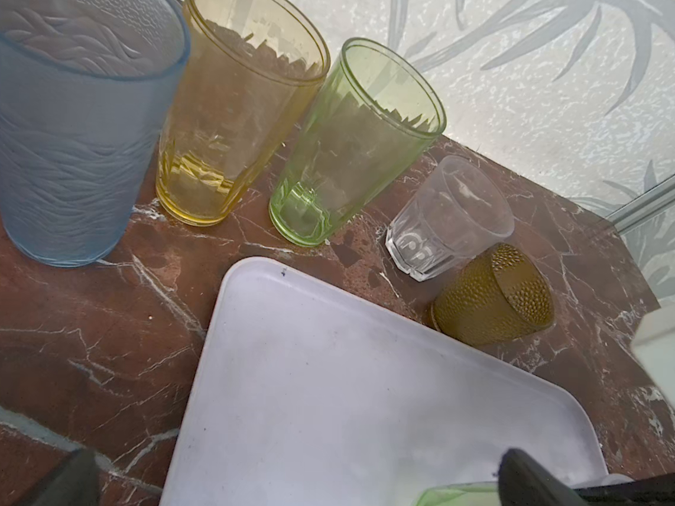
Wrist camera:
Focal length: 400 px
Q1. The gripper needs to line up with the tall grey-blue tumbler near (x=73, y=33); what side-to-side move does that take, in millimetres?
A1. 114 millimetres left

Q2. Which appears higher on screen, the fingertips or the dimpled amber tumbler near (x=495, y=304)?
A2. the dimpled amber tumbler near (x=495, y=304)

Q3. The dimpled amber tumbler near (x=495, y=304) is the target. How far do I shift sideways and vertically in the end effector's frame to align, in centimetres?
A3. 15.2 centimetres right; 9.0 centimetres down

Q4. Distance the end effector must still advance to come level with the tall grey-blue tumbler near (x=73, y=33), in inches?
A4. 6.3 inches

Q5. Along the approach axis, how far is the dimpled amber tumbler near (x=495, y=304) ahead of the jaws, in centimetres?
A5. 19.7 centimetres

